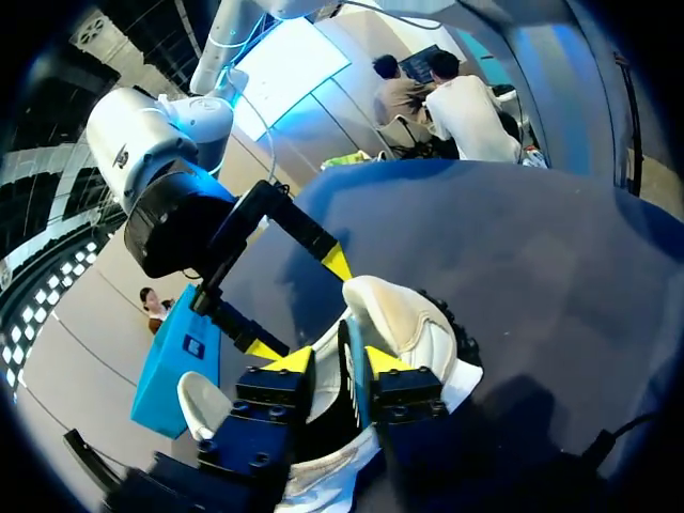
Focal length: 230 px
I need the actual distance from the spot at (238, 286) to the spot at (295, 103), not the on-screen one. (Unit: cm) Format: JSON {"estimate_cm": 154.6}
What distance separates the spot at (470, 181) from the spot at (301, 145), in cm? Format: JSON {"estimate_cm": 194.8}
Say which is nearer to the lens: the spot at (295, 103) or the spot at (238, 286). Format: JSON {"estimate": "spot at (238, 286)"}
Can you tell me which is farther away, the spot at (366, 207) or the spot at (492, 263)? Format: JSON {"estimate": "spot at (366, 207)"}
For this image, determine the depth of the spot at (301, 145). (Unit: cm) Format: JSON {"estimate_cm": 189.0}
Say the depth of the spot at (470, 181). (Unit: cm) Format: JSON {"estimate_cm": 28.7}
